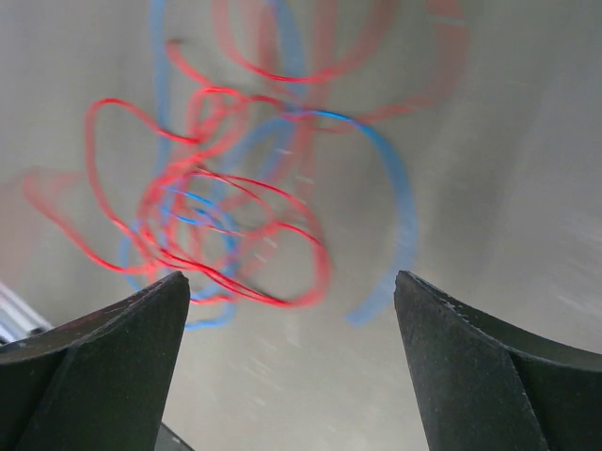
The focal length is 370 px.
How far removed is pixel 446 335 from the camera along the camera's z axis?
99mm

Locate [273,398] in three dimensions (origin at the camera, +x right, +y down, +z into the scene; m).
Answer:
(-0.020, 0.124, 0.266)

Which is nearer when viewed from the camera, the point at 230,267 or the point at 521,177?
the point at 521,177

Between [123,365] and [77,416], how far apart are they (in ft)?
0.063

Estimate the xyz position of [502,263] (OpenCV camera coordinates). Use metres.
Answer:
(0.095, 0.016, 0.172)

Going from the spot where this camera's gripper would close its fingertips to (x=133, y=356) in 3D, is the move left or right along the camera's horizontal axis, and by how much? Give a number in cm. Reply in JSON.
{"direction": "left", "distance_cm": 4.1}

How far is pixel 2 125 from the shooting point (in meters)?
0.372

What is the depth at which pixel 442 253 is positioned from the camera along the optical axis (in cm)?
18.5

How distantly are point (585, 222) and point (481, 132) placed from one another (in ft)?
0.188

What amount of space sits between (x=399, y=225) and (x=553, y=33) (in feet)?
0.335

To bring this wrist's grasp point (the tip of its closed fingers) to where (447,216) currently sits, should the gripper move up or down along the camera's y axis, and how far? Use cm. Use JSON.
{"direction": "up", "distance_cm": 2.6}

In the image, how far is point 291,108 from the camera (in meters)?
0.209

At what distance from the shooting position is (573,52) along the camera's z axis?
0.143 meters

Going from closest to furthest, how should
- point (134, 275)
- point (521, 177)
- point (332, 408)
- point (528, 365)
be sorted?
point (528, 365) < point (521, 177) < point (332, 408) < point (134, 275)

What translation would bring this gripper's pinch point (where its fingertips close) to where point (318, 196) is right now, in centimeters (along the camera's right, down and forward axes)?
(1.4, -3.8, 6.3)

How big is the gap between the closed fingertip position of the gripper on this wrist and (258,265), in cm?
10.0

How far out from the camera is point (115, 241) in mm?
319

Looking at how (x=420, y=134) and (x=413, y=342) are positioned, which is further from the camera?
(x=420, y=134)

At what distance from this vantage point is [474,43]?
0.521ft

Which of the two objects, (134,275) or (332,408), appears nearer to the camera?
(332,408)

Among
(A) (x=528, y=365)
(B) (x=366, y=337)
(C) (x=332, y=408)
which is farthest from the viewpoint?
(C) (x=332, y=408)

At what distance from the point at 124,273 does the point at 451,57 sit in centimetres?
29.7

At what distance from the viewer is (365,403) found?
0.228 meters

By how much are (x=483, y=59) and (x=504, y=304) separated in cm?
11.3

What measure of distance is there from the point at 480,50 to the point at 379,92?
4.7 cm

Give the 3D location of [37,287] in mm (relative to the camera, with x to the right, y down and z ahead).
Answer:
(-300, 66, 414)

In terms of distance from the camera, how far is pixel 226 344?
27.8 centimetres
